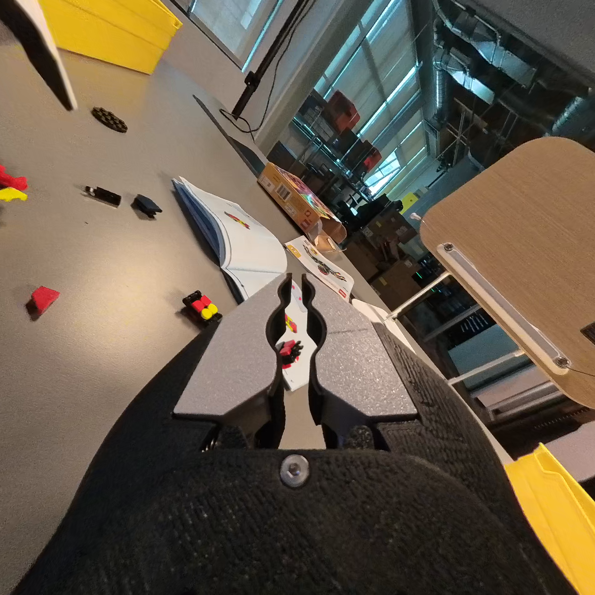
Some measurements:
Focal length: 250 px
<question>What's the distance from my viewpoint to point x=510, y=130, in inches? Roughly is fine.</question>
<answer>152 inches.</answer>
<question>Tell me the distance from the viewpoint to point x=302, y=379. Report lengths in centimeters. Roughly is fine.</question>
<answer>22 centimeters.</answer>
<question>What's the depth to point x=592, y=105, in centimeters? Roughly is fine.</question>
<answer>250 centimeters.</answer>
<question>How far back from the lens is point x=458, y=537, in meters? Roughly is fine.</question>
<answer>0.04 meters.</answer>
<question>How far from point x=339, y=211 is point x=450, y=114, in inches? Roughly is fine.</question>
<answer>107 inches.</answer>
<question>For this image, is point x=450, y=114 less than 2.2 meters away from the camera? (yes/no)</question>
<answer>No.</answer>
